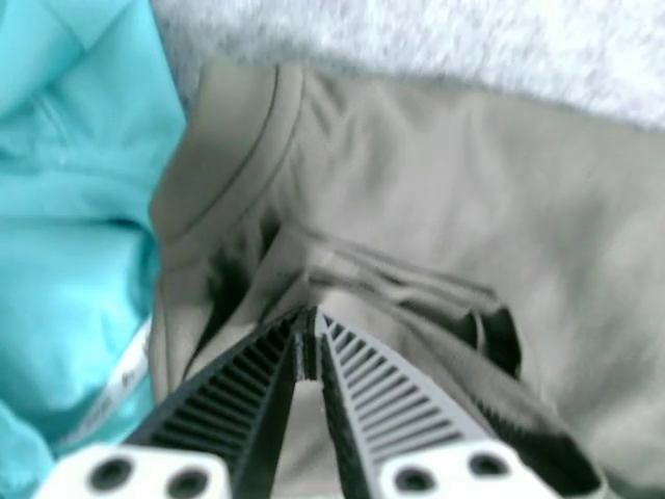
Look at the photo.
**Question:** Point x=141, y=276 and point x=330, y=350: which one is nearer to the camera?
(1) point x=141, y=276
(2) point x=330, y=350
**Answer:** 2

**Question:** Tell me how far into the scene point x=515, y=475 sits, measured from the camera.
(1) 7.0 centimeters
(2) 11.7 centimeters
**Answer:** 1

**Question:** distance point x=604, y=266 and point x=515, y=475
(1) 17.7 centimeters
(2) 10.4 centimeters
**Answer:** 2

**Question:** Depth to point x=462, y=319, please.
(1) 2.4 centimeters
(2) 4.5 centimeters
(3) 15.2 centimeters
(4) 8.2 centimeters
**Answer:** 3

